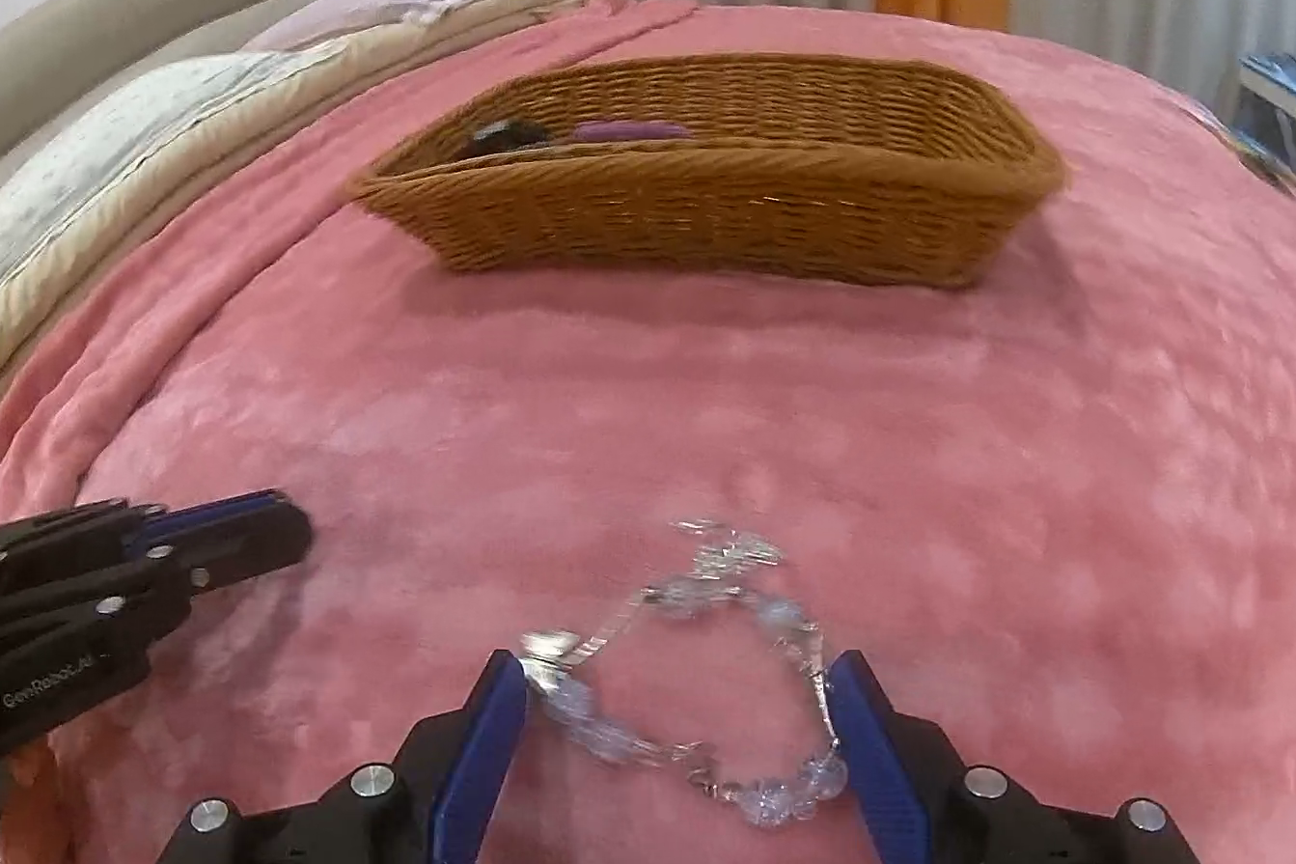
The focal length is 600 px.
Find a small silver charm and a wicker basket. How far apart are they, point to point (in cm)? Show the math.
Small silver charm: pixel (725, 561), depth: about 13.7 cm
Wicker basket: pixel (837, 169), depth: about 14.9 cm
Offset across the image: about 11.9 cm
Depth offset = 14.9 - 13.7 = 1.2 cm
Distance = sqrt(offset across the image^2 + depth offset^2) = sqrt(11.9^2 + 1.2^2) = 12.0 cm
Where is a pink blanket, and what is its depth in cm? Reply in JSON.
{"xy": [1121, 509], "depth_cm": 13.1}
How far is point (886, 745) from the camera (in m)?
0.085
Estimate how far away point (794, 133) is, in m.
0.275
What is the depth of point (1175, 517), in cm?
12.6
